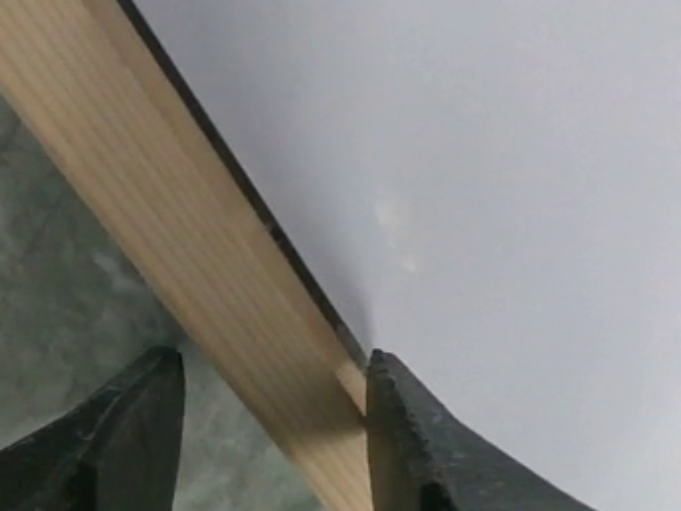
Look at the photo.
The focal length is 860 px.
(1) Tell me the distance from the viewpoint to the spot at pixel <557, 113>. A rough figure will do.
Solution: 7 inches
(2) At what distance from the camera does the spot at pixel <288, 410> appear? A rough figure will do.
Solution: 6 inches
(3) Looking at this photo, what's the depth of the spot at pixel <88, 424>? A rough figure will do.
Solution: 4 inches
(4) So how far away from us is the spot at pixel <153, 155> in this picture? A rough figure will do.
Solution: 5 inches
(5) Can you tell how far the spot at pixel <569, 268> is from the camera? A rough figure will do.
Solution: 7 inches
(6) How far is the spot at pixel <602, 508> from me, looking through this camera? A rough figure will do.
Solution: 8 inches
